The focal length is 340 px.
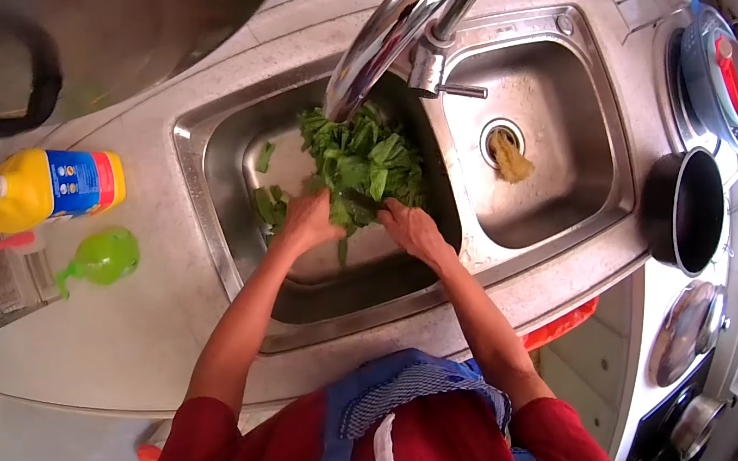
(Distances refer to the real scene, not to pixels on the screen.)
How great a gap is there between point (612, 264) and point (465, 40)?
469 mm

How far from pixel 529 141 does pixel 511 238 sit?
21.5 centimetres

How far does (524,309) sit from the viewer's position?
50.4 centimetres

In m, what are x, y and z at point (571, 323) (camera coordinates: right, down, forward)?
(0.469, 0.223, 0.649)

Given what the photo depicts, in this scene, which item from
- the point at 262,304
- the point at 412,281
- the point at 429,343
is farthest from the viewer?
the point at 412,281

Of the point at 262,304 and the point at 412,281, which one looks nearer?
the point at 262,304

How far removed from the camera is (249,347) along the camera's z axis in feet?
1.229

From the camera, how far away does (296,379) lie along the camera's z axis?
0.497m

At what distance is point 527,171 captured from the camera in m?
0.638

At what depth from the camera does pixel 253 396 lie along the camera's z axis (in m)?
0.505

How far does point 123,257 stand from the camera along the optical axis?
0.413m

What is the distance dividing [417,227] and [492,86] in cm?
39.9

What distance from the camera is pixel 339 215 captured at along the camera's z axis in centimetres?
50.2

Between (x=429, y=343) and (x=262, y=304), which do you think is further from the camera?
(x=429, y=343)

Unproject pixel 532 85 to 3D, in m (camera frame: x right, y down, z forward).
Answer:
(0.366, -0.304, 0.618)

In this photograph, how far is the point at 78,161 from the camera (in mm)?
319

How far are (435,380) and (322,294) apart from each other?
0.342m

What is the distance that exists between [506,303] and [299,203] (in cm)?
35.9

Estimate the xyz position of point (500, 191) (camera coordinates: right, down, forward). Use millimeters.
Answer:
(281, -78, 668)

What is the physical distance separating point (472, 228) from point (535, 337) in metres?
0.356

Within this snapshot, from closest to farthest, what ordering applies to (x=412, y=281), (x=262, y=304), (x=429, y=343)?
(x=262, y=304) < (x=429, y=343) < (x=412, y=281)

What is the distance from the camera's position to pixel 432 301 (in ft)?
1.646
